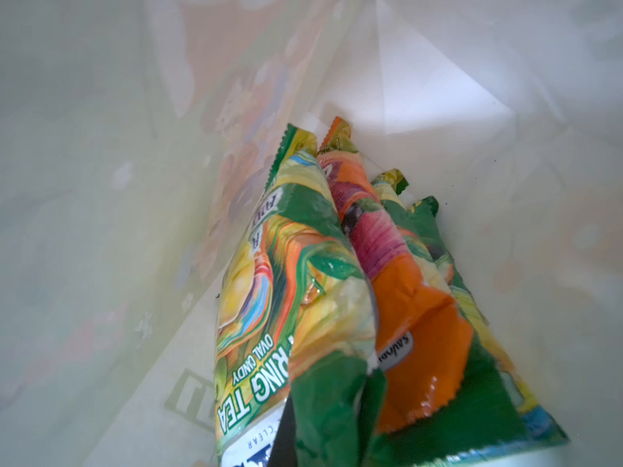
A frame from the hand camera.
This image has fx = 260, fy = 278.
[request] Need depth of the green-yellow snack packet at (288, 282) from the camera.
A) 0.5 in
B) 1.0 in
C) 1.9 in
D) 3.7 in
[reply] D
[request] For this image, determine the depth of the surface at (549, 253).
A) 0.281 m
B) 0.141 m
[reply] B
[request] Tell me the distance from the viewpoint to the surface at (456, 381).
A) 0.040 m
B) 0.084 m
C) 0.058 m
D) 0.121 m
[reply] B
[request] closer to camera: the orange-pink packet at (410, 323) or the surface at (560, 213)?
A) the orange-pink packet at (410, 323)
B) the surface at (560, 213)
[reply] A
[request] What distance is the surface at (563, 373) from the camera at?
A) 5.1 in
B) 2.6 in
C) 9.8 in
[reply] A
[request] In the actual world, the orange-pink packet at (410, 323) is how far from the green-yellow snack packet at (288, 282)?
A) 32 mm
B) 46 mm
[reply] B
